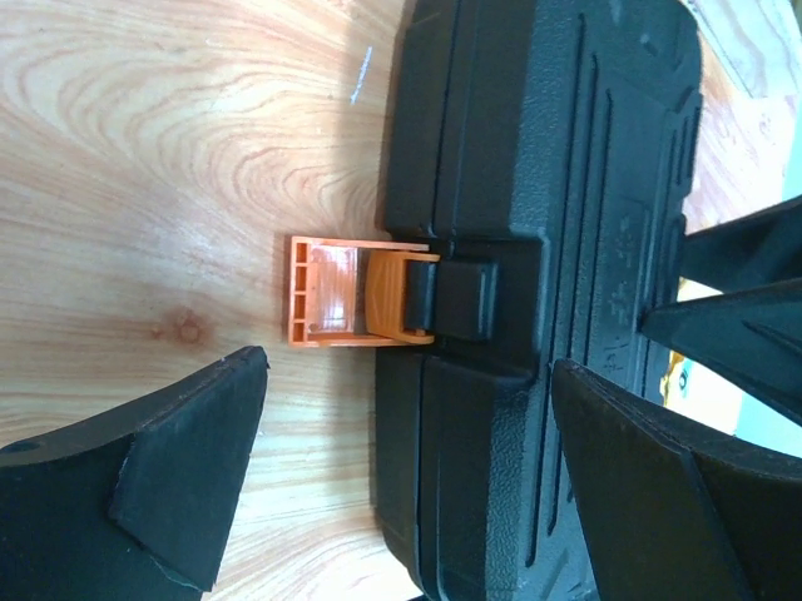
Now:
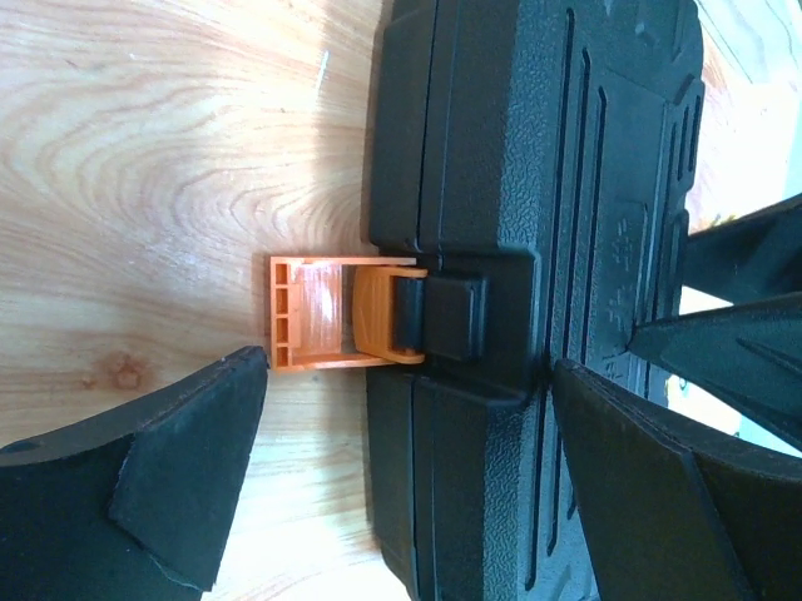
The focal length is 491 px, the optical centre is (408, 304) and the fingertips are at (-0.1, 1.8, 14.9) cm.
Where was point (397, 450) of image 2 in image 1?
[404, 429]
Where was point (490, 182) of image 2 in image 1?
[504, 170]
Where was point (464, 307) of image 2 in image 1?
[475, 289]
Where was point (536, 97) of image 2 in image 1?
[550, 92]
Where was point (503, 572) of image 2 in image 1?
[505, 547]
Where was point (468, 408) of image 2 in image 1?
[475, 386]
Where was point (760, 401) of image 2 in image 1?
[762, 380]
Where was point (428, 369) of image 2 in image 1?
[438, 348]
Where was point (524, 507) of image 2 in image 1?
[527, 484]
